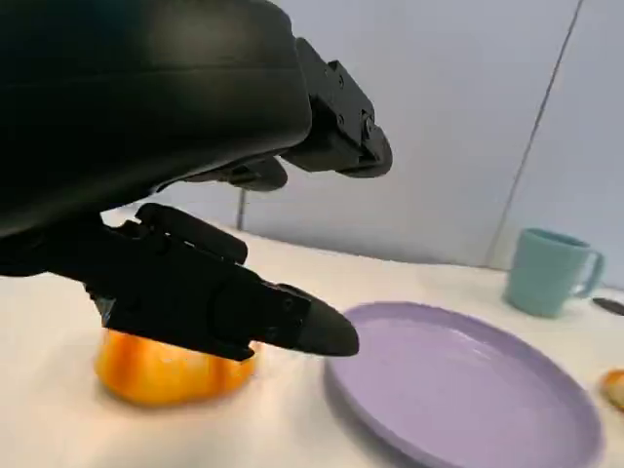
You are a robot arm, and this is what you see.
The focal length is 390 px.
> What's the depth of the teal mug at 546,272 in this frame (metres)? Answer in a sentence.
It's roughly 0.451 m from the lens.
> How far into the scene is the lilac plate at 468,390, counting from the camera (metres)? Tell me briefly.
Roughly 0.298 m from the viewpoint.
> Find the depth of point 555,394. Measure in metres. Tell me briefly.
Around 0.299 m.
> What is the distance between the camera and point 559,436 (metres)? Tell me briefly.
0.264 m.
> What depth would a depth sensor at the camera report for point 82,358 (metres)? Tell me briefly.
Roughly 0.262 m.
> Next: depth of point 481,323 minus depth of point 95,337. Measure in metres. Tell me briefly.
Looks like 0.081 m.
> Could you estimate how far point 476,22 is from the camera (metres)? Tell me briefly.
0.477 m from the camera.
> How far from the camera would you say point 518,144 is (metres)? Tell me briefly.
Maybe 0.541 m.
